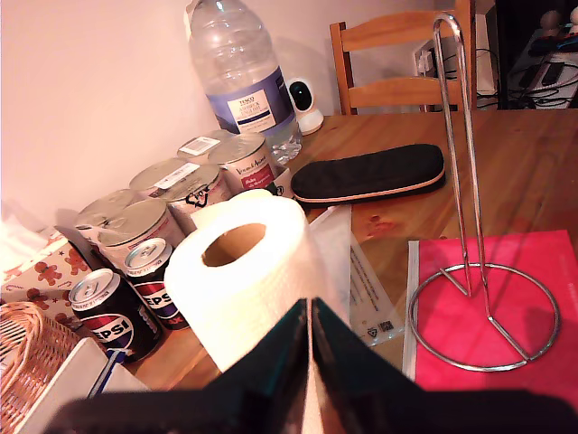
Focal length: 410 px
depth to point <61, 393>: 13 inches
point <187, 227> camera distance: 24 inches
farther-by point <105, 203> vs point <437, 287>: 8 inches
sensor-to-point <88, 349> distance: 14 inches
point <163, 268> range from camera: 19 inches
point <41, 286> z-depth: 23 inches
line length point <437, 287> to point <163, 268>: 13 inches
